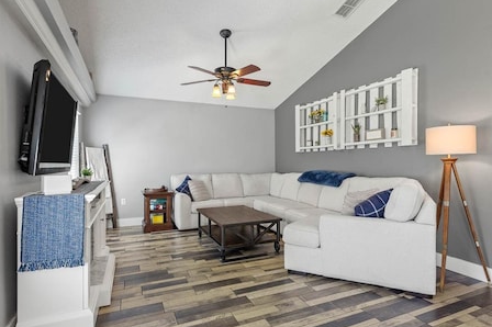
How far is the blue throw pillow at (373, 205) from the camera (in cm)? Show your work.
Endpoints: (354, 215), (392, 188)
Real size ≈ 42.6 cm
Size in pixels = √((392 - 354)² + (215 - 188)²) = 47 px
Focal length ≈ 300 px
Distance = focal length · real size / size in pixels = 300 · 42.6 / 47 = 271.9 cm
